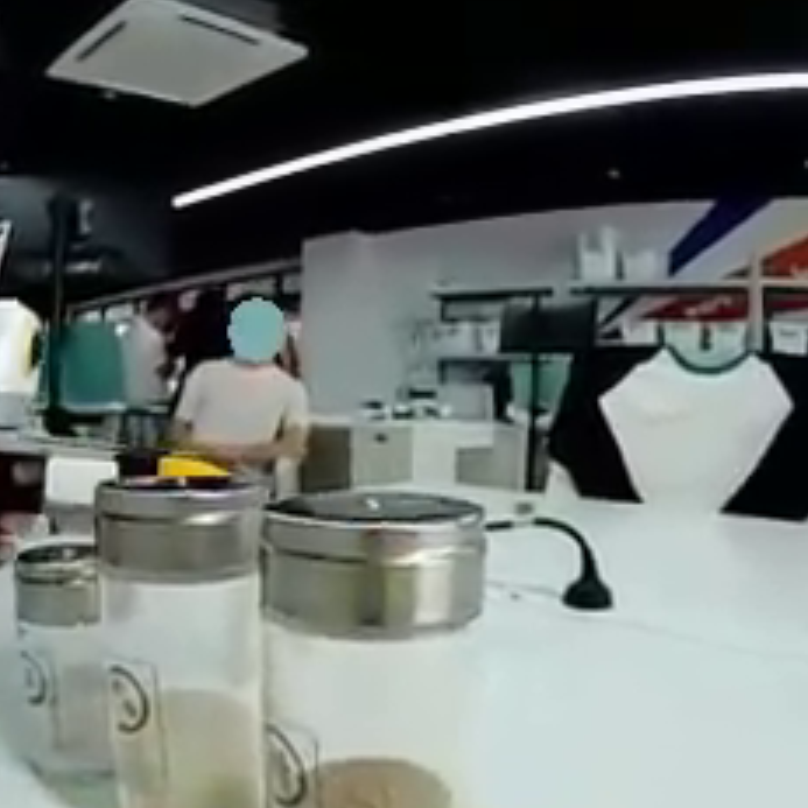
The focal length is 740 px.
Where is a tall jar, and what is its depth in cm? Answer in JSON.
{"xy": [372, 575], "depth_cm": 15.8}
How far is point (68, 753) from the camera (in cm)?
26.6
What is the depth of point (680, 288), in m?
4.81
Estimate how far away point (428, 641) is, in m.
0.16
